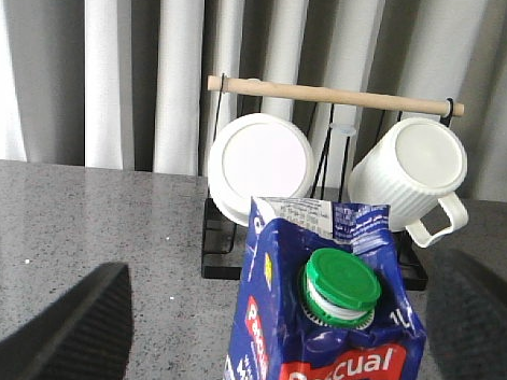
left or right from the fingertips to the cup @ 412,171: right
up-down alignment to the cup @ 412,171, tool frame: 9.4 centimetres down
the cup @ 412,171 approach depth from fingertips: 31.8 centimetres
